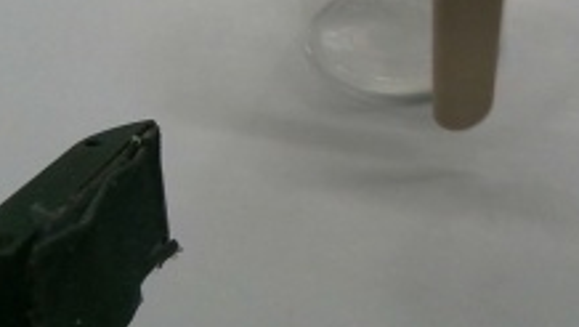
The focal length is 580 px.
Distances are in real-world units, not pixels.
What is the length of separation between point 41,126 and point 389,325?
14.7 cm

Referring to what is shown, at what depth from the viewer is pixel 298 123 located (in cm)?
20.5

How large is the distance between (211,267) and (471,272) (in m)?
0.075

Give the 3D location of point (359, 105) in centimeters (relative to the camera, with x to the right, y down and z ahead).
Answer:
(2.6, -2.1, 20.6)

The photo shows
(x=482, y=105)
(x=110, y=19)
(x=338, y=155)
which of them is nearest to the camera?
(x=482, y=105)

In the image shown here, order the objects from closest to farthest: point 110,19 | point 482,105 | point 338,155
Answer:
point 482,105 → point 338,155 → point 110,19

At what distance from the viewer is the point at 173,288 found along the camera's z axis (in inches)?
6.81

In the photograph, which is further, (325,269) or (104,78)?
(104,78)

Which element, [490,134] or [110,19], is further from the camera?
[110,19]

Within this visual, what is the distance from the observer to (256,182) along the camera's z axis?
19.2cm

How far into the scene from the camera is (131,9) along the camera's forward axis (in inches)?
10.38

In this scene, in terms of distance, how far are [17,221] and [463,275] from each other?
0.121m

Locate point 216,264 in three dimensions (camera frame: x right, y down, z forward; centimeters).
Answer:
(-2.0, 2.9, 17.6)

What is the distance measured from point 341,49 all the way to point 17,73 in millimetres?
134

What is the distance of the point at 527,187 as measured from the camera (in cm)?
17.3

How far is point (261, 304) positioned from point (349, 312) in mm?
24

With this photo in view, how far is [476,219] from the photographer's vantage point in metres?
0.169

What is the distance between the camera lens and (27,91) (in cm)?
23.8

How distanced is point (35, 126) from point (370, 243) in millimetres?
134

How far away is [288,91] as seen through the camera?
8.47 inches

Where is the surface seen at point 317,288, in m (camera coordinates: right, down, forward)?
(0.008, 0.035, 0.165)

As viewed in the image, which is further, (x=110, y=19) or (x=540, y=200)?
(x=110, y=19)

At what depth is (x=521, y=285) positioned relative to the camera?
0.154 metres
